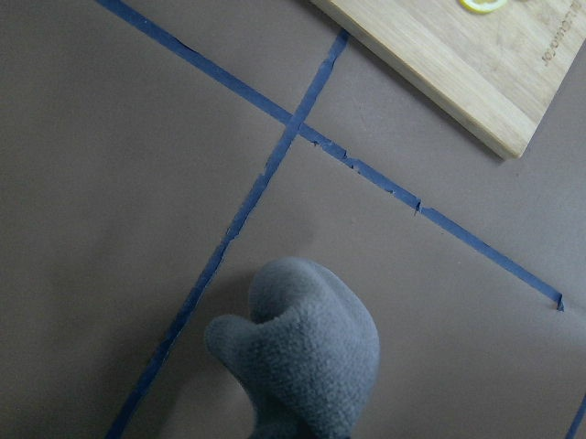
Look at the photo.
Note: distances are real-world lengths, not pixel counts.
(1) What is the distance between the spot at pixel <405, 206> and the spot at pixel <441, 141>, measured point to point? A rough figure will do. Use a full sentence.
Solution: The direct distance between the spot at pixel <405, 206> and the spot at pixel <441, 141> works out to 7 centimeters.
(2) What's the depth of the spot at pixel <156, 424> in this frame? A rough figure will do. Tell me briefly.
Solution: The spot at pixel <156, 424> sits 31 centimeters from the camera.
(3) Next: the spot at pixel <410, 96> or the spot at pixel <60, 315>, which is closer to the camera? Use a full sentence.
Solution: Of the spot at pixel <410, 96> and the spot at pixel <60, 315>, the camera is closer to the spot at pixel <60, 315>.
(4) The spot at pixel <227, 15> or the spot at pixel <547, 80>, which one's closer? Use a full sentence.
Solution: Out of the spot at pixel <547, 80> and the spot at pixel <227, 15>, closest to the camera is the spot at pixel <227, 15>.
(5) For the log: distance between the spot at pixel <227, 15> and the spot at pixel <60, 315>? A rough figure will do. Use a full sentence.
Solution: As the crow flies, the spot at pixel <227, 15> to the spot at pixel <60, 315> is 24 centimeters.
